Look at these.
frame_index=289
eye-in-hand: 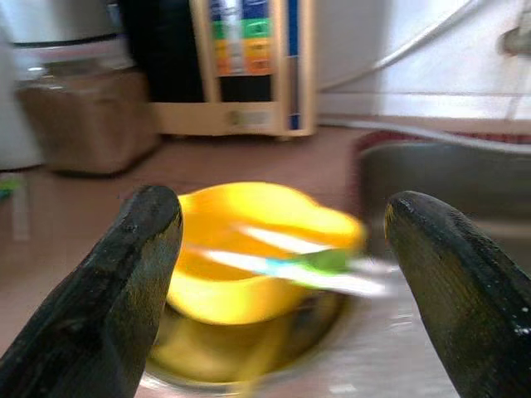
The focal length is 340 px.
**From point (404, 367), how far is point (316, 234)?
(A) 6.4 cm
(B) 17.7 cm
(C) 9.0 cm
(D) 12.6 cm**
C

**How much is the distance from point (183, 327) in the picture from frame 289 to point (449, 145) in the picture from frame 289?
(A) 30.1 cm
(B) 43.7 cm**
B

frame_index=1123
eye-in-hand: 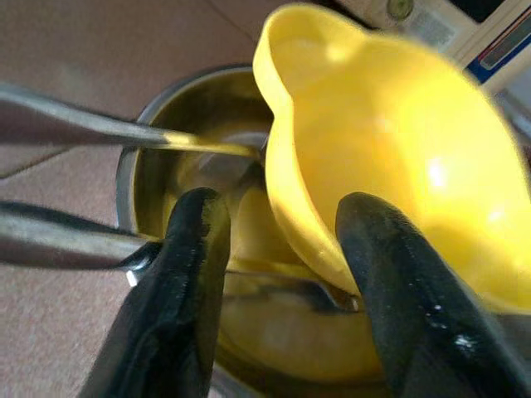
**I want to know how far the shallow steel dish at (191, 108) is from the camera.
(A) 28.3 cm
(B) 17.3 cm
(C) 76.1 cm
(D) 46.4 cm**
B

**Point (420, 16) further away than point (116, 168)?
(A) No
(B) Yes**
B

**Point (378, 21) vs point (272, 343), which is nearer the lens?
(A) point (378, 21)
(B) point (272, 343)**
B

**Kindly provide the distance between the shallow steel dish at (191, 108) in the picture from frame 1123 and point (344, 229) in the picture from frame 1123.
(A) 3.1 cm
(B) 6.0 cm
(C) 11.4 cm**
C

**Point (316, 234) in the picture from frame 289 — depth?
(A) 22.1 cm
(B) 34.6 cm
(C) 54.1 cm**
A

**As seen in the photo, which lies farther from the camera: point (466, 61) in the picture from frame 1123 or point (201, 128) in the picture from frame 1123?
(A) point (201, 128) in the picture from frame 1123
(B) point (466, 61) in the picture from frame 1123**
B

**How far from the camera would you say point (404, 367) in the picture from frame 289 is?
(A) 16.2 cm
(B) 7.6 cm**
A

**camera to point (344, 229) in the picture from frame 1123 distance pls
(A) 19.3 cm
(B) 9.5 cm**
B

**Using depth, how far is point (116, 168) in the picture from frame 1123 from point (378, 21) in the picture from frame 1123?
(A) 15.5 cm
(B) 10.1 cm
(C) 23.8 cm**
C

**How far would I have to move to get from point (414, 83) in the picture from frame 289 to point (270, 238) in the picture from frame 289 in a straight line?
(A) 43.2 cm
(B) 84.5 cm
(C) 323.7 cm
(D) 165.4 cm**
A

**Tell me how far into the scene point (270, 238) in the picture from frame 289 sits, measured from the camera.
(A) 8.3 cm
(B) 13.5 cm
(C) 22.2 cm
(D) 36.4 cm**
C

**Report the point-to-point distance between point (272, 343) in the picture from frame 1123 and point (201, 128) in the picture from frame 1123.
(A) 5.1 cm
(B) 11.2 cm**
B

